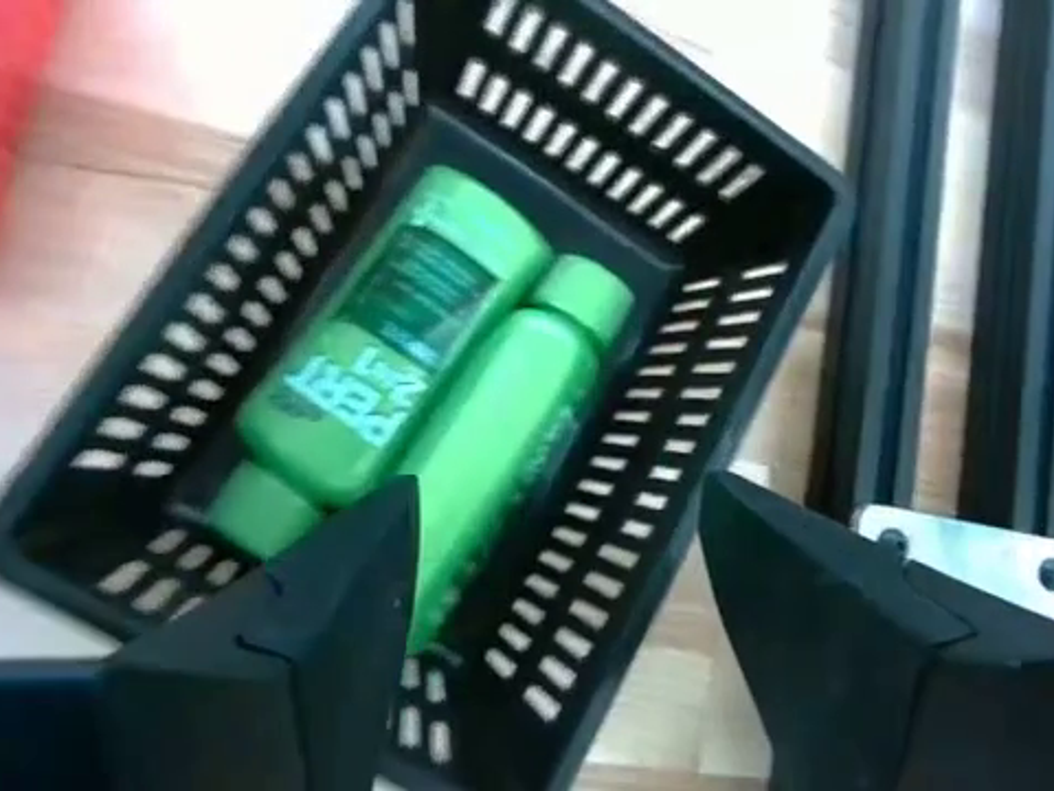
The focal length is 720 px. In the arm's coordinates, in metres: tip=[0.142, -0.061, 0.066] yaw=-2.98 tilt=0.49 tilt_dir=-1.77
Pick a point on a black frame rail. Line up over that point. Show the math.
Black frame rail: pixel (1015, 247)
Going straight down, the gripper lands at: (511, 499)
Error right in the image ≈ 0.160 m
Error up in the image ≈ 0.074 m
Image right, in the arm's axes = (cos(yaw), sin(yaw)) = (cos(-2.98), sin(-2.98)) = (-0.987, -0.161)
Image up, in the arm's axes = (-sin(yaw), cos(yaw)) = (0.161, -0.987)
Move = error right × image right + error up × image up = 0.160 × (-0.987, -0.161) + 0.074 × (0.161, -0.987) = (-0.146, -0.099) m
Target = tip + move = (0.142, -0.061) + (-0.146, -0.099) = (-0.004, -0.160) m
Length of the move = √((-0.146)² + (-0.099)²) = 0.176 m
Lined up before the move (within 0.02 m)? 0.176 ≥ 0.02, so no
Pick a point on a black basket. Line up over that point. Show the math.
Black basket: pixel (139, 475)
Going straight down, the gripper lands at: (511, 499)
Error right in the image ≈ -0.078 m
Error up in the image ≈ 0.005 m
Image right, in the arm's axes = (cos(yaw), sin(yaw)) = (cos(-2.98), sin(-2.98)) = (-0.987, -0.161)
Image up, in the arm's axes = (-sin(yaw), cos(yaw)) = (0.161, -0.987)
Move = error right × image right + error up × image up = -0.078 × (-0.987, -0.161) + 0.005 × (0.161, -0.987) = (0.078, 0.008) m
Target = tip + move = (0.142, -0.061) + (0.078, 0.008) = (0.220, -0.053) m
Length of the move = √(0.078² + 0.008²) = 0.078 m
Lined up before the move (within 0.02 m)? 0.078 ≥ 0.02, so no
